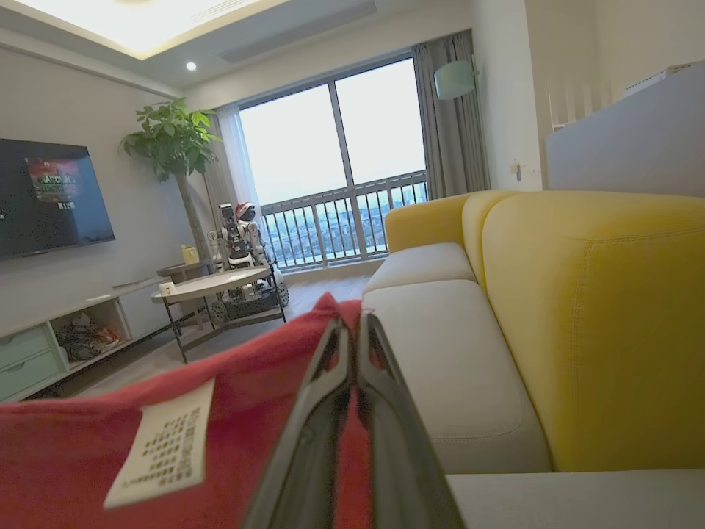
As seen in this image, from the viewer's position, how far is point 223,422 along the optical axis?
5.12 inches

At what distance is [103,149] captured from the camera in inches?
115.67

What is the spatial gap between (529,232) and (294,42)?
12.215 ft

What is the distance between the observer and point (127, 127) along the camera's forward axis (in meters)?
3.229

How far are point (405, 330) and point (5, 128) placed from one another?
2.822 m

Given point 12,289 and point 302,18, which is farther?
point 302,18

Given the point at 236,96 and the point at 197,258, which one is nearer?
the point at 197,258

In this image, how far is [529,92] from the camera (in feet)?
5.719

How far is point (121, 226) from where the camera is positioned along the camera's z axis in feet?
9.703

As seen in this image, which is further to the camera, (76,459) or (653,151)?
(653,151)

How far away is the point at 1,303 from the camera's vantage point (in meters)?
2.009

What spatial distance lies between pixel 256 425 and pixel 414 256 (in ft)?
7.617

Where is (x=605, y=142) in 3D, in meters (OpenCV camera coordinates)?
(0.694, -0.336, 1.008)

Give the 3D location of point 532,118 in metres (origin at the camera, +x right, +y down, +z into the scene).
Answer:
(0.842, -0.680, 1.737)

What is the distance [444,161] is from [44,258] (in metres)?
3.367

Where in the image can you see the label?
[161,444]

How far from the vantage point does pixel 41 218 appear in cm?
228.7

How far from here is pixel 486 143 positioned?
3.338m
